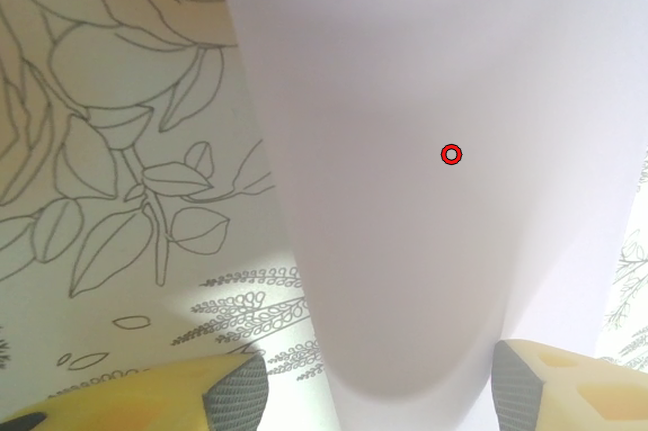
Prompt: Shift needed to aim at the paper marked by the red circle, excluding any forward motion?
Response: 1.4 centimeters to the right, 4.4 centimeters up

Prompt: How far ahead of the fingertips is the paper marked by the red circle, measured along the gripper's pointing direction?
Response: roughly 0.6 centimeters

